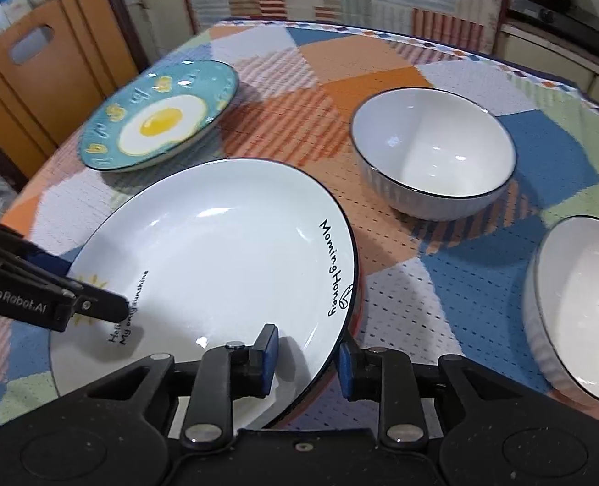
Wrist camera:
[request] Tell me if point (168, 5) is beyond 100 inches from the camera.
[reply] No.
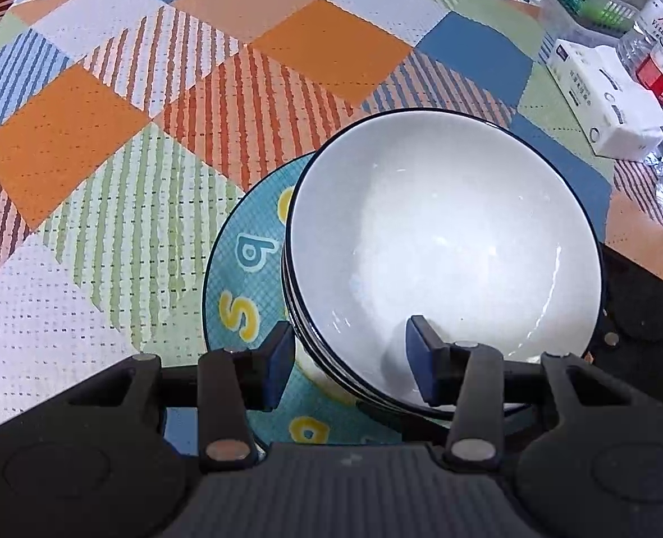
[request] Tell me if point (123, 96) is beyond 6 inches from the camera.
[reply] Yes.
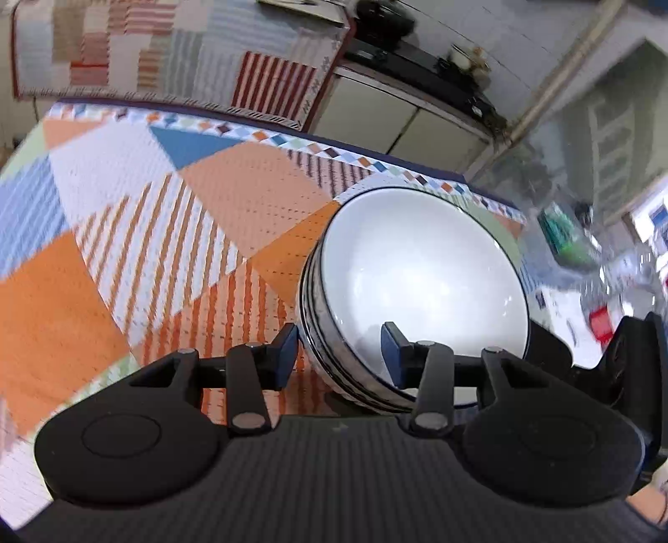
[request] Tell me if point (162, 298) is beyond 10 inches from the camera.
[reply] No.
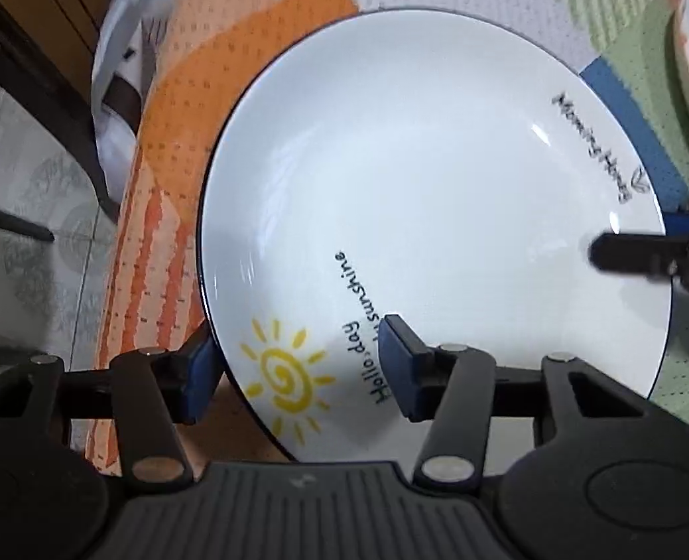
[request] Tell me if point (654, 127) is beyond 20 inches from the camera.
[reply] No.
